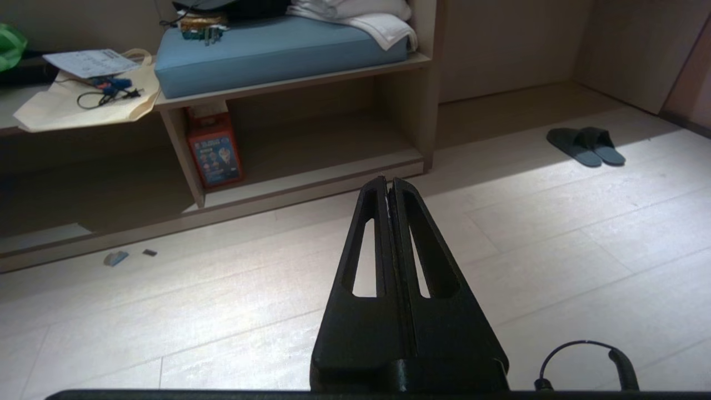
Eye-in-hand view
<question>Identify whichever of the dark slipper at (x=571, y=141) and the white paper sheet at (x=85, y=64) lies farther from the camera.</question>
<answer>dark slipper</answer>
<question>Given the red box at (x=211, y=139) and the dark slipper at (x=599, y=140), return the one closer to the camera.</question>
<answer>red box</answer>
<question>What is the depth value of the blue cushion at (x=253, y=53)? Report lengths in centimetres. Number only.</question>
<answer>96.3</answer>
